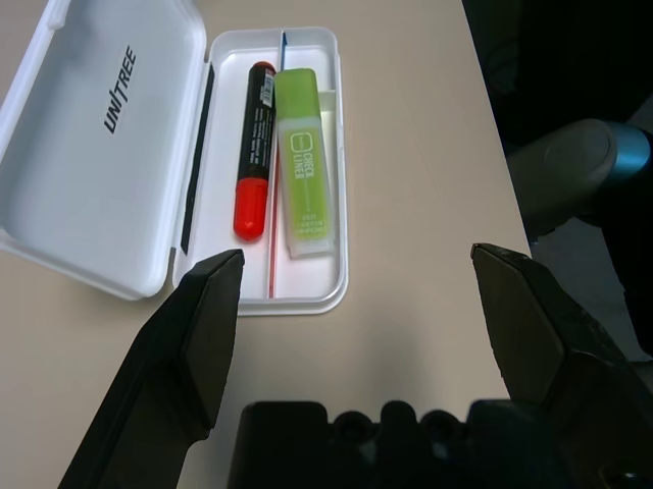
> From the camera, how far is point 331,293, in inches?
Somewhere near 7.8 in.
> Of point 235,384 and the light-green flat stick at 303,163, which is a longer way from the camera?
The light-green flat stick at 303,163 is the farther one.
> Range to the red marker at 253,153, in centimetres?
Depth: 22.9 cm.
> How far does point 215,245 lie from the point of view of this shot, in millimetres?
213 mm, roughly.
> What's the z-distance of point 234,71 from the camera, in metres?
Roughly 0.271 m.
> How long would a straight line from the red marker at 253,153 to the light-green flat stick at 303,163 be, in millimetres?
I'd say 30 mm.
